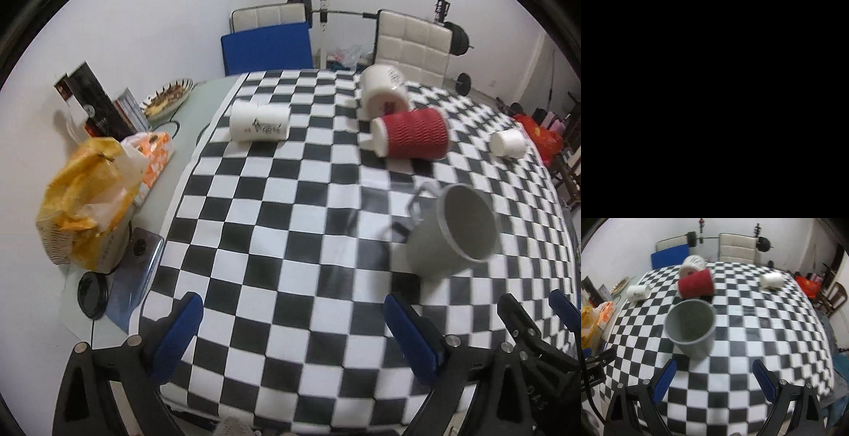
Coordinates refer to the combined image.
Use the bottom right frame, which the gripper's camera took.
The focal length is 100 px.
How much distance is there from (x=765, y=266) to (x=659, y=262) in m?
2.22

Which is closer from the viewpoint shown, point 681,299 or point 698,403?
point 698,403

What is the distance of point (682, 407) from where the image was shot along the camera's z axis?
13.5cm

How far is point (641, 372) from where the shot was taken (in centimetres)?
15.9

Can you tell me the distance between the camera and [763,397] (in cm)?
14.3

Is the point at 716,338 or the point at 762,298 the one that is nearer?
the point at 716,338

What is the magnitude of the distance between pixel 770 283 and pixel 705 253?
196.0 cm

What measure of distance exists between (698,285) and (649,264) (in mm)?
1051

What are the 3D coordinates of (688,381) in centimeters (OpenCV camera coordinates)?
(-4.3, 8.5, 15.9)

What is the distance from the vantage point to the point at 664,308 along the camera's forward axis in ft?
0.79

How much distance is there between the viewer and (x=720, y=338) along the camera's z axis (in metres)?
0.20

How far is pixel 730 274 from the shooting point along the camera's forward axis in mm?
322

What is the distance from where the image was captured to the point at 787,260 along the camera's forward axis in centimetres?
156.8

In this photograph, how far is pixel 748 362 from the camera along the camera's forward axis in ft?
0.58

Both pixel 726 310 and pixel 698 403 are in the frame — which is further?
pixel 726 310

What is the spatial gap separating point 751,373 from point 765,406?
73 mm

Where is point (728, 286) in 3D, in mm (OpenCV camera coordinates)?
(43, -134, 285)
